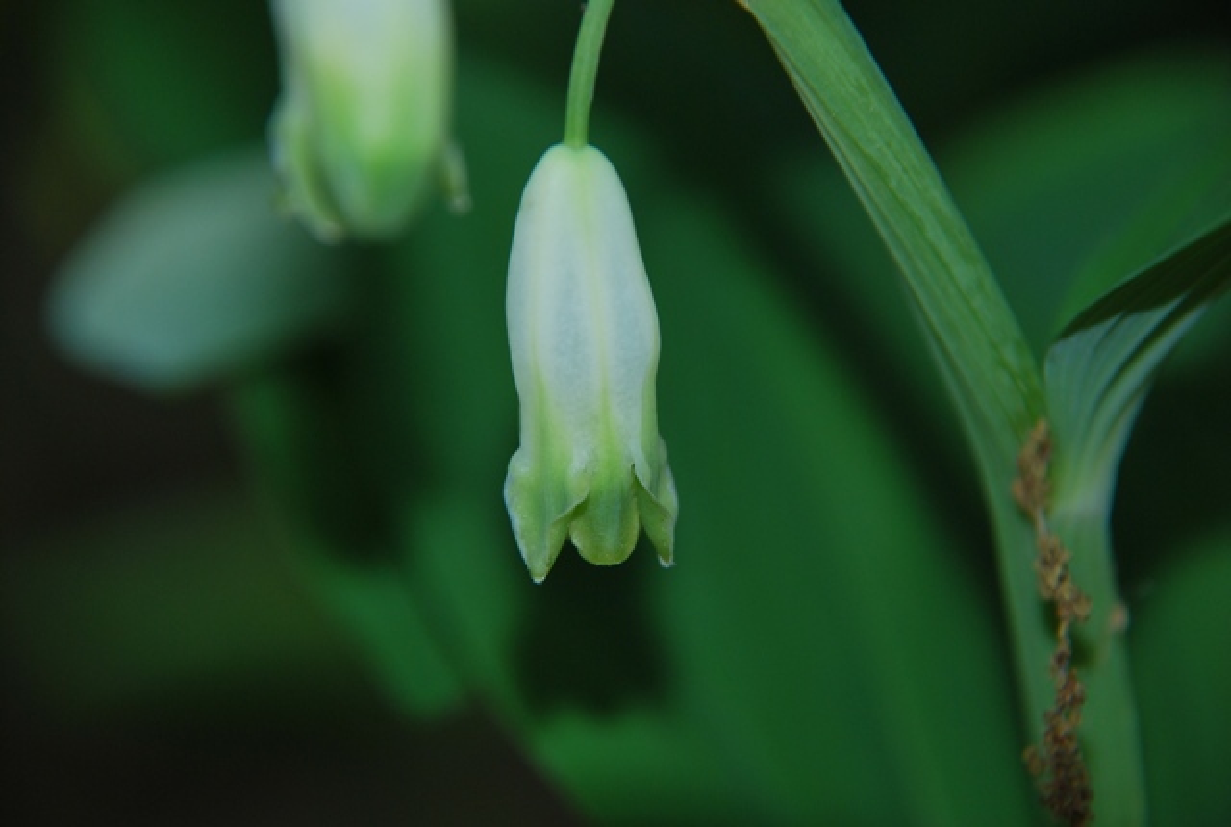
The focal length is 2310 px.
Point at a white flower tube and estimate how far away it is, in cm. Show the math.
Pixel: (585, 372)
Edges: (570, 149), (601, 564)
Apparent span = √((601 - 570)² + (564 - 149)²) = 416 px
Physical span ≈ 1.9 cm
Depth = focal length · physical span / apparent span = 2310 · 1.9 / 416 = 10.6 cm
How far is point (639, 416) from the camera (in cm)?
10.6
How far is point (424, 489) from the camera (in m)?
0.140
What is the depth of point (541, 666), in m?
0.135
